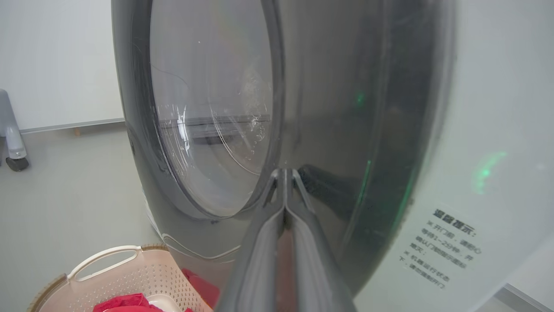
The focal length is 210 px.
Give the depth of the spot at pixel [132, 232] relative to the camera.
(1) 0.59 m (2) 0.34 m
(1)

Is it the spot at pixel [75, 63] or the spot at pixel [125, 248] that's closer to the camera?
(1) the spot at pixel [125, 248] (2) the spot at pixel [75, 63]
(1)

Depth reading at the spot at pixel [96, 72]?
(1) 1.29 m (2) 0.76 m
(2)

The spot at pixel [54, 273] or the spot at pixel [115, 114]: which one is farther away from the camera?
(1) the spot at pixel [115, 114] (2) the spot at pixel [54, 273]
(1)

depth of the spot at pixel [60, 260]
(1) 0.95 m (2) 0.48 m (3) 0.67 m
(2)

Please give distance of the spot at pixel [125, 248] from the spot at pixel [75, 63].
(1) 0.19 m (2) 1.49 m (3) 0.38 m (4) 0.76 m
(4)

